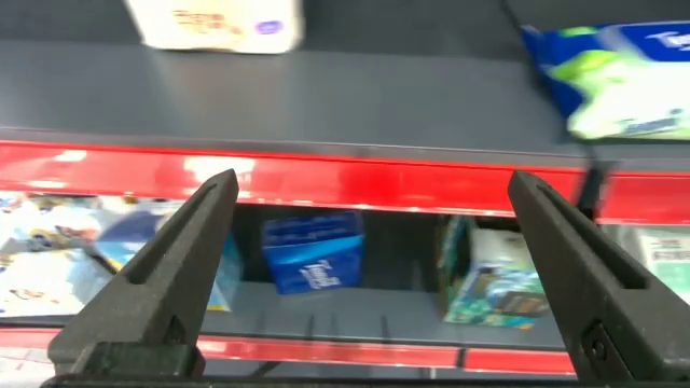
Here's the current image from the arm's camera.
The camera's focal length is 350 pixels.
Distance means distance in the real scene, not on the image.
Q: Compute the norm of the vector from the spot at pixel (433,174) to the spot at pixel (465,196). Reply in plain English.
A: distance from the spot at pixel (433,174) to the spot at pixel (465,196) is roughly 0.028 meters
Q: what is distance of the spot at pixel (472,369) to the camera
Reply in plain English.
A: The range from the camera to the spot at pixel (472,369) is 0.598 meters.
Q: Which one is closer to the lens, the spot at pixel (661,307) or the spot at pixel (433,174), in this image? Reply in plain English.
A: Of the spot at pixel (661,307) and the spot at pixel (433,174), the camera is closer to the spot at pixel (661,307).
